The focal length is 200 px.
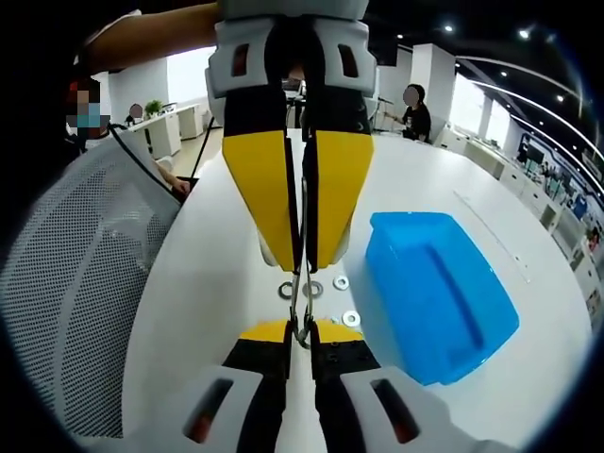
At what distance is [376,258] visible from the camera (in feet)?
0.615

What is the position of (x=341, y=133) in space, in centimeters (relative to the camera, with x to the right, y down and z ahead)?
(1.3, -3.3, 6.1)

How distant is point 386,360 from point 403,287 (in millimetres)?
64

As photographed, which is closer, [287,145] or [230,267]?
[287,145]

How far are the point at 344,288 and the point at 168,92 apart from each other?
17.350ft

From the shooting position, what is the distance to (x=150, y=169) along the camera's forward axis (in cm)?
21.8

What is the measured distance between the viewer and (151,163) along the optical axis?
0.730ft

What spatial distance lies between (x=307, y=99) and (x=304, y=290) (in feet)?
0.511

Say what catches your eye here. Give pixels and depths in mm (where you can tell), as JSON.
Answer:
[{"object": "thin silver metal tweezers", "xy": [294, 296]}, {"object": "blue plastic container", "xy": [444, 293], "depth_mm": 174}, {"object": "white table", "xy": [218, 264], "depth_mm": 196}, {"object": "small round metal washers", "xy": [315, 287]}]

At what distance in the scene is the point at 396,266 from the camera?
0.147 metres

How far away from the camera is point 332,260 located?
0.069 metres

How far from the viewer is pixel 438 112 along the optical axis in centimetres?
293.5

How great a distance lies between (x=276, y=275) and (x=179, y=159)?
3.089m

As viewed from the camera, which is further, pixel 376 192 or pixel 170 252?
pixel 376 192

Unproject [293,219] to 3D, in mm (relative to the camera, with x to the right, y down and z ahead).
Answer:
(-4, -4, 65)

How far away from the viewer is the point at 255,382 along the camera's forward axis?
0.163ft

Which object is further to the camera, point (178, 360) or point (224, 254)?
point (224, 254)

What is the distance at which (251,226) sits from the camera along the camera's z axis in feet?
0.806
